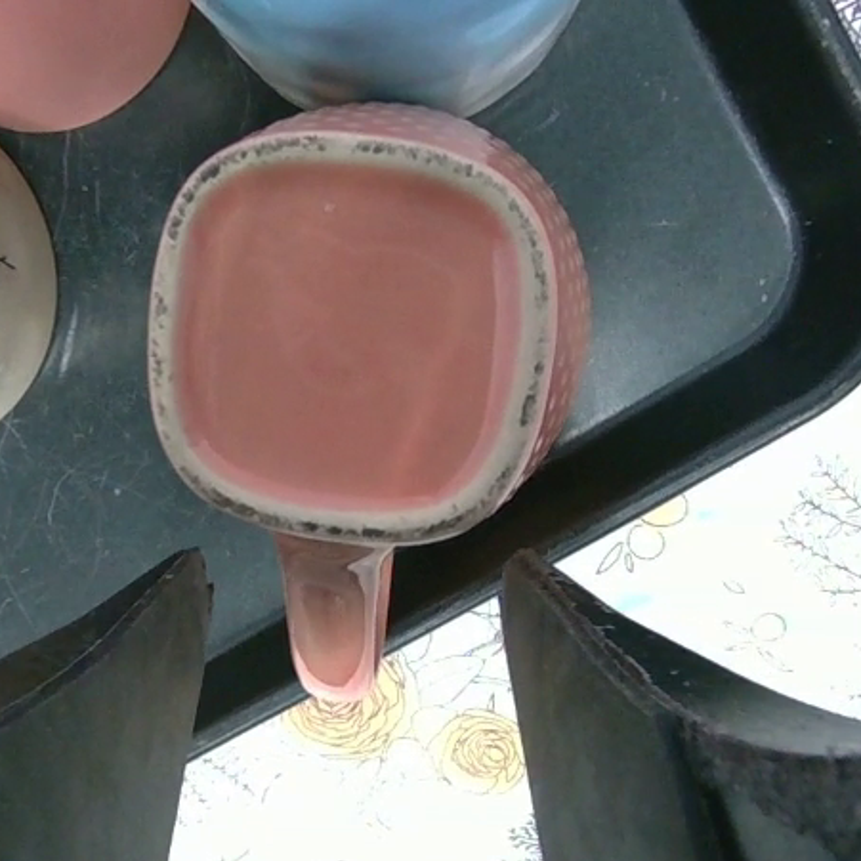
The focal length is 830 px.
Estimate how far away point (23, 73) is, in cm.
16.3
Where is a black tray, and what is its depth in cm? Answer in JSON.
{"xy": [701, 125], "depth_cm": 18.5}
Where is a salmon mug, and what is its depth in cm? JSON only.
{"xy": [369, 325], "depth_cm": 10.1}
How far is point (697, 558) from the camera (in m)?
0.208
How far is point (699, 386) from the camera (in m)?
0.194
